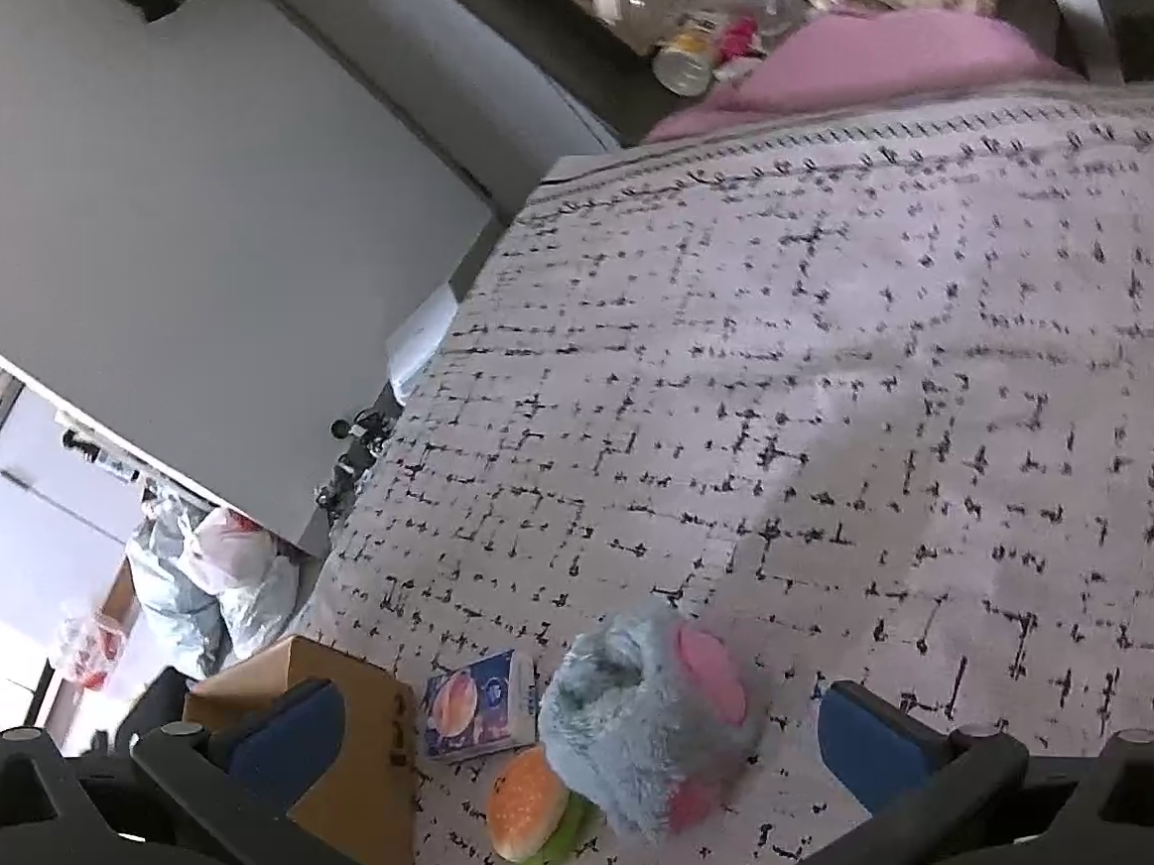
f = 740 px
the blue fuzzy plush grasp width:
3.5 in
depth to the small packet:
15.2 in
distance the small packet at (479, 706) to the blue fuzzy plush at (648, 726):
6.0 in
